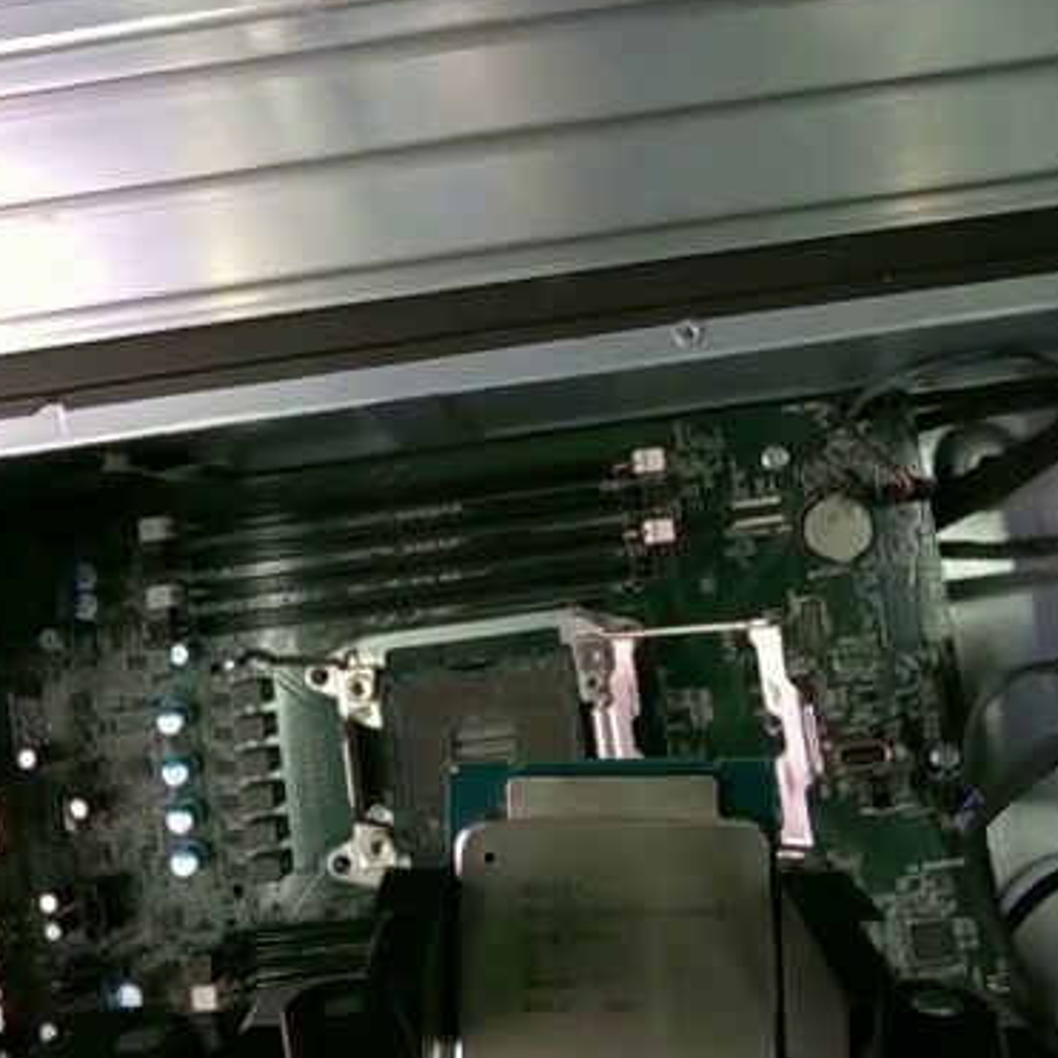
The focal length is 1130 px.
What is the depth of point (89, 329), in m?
0.382
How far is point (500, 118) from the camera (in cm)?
38.4
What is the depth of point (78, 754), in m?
0.341
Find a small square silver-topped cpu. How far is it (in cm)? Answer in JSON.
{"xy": [617, 933], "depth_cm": 14.5}
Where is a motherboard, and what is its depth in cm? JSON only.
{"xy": [255, 668], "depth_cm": 34.2}
